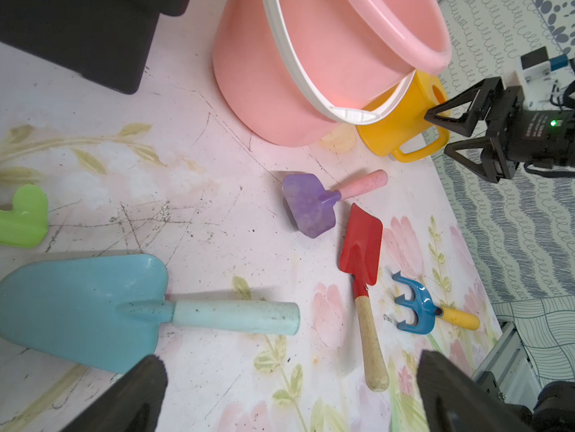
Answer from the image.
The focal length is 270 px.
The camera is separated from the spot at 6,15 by 7.1 inches.
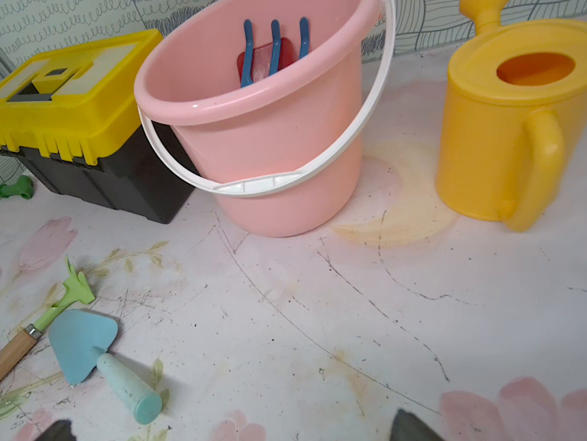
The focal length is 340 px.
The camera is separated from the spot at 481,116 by 11.1 inches.
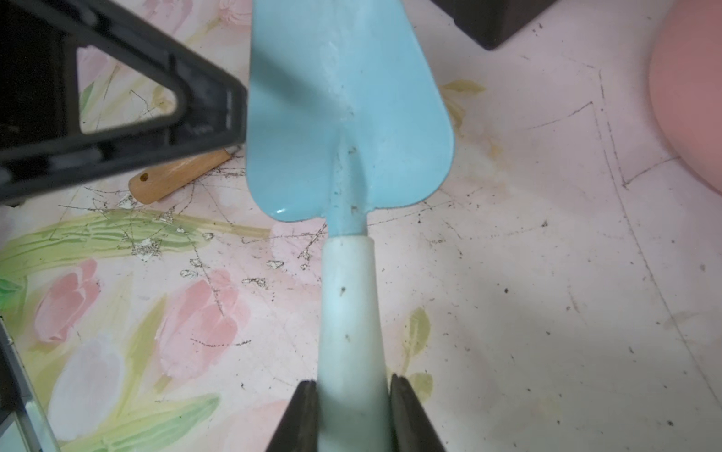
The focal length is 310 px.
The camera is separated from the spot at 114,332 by 8.9 inches.
